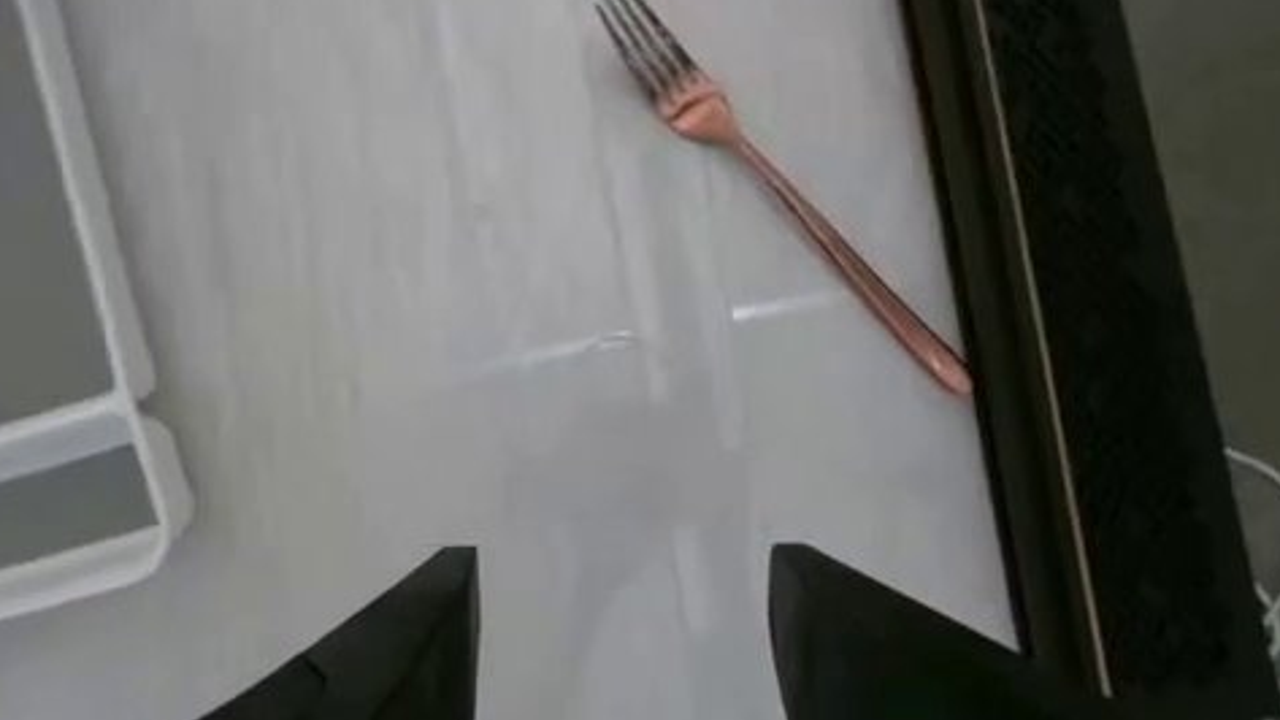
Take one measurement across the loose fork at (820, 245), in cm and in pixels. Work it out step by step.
Physical size ≈ 20.3 cm
Endpoints: (602, 0), (947, 389)
Size in pixels = √((947 − 602)² + (389 − 0)²) = 520 px
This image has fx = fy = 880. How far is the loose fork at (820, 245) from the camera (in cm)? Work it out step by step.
Distance = focal length × physical size ÷ size in pixels = 880 × 20.3 ÷ 520 = 34.4 cm
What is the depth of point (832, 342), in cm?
34.0
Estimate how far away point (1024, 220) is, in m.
0.32
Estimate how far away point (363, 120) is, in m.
0.35
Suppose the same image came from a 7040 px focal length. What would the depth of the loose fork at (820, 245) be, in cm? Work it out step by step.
Distance = focal length × physical size ÷ size in pixels = 7040 × 20.3 ÷ 520 = 274.8 cm
